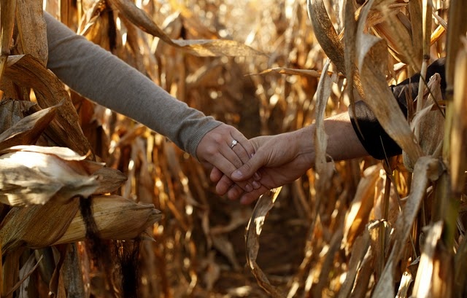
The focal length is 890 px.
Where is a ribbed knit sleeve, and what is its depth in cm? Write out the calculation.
Position in the image: (122, 87)
Edges: (47, 39), (202, 137)
Size in pixels = √((202 − 47)² + (137 − 39)²) = 183 px
True size ≈ 31.1 cm
Distance = focal length × true size / size in pixels = 890 × 31.1 / 183 = 151.3 cm
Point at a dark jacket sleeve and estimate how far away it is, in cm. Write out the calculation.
Position in the image: (371, 122)
Edges: (362, 144), (442, 57)
Size in pixels = √((442 − 362)² + (144 − 57)²) = 118 px
True size ≈ 18.0 cm
Distance = focal length × true size / size in pixels = 890 × 18.0 / 118 = 135.8 cm
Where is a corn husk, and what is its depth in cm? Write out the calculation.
Position in the image: (113, 220)
Edges: (53, 243), (160, 211)
Size in pixels = √((160 − 53)² + (243 − 211)²) = 112 px
True size ≈ 15.8 cm
Distance = focal length × true size / size in pixels = 890 × 15.8 / 112 = 125.6 cm
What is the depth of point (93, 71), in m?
1.500
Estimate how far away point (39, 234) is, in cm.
125.0
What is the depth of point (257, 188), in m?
1.550
